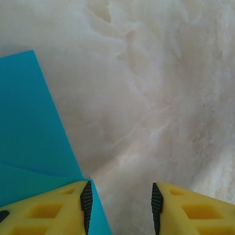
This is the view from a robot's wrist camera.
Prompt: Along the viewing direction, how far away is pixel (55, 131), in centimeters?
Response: 8.1 cm.

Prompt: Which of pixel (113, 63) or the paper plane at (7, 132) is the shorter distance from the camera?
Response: The paper plane at (7, 132).

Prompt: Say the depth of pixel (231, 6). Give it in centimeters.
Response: 20.4 cm.

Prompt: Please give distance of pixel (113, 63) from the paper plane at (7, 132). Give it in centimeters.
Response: 5.8 cm.

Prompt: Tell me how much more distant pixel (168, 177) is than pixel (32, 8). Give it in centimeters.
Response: 8.5 cm.

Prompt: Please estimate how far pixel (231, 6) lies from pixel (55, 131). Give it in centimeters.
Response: 22.5 cm.

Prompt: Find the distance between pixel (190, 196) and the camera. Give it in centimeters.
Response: 7.4 cm.

